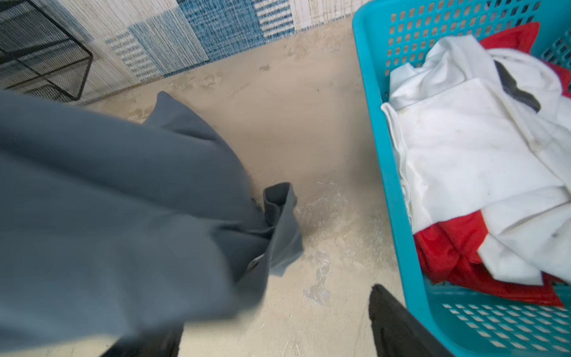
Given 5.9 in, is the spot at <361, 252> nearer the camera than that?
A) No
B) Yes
A
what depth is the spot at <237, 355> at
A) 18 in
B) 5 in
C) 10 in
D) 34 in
C
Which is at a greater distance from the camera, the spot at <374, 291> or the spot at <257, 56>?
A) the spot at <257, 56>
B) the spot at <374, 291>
A
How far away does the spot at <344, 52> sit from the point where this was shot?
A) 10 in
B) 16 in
B
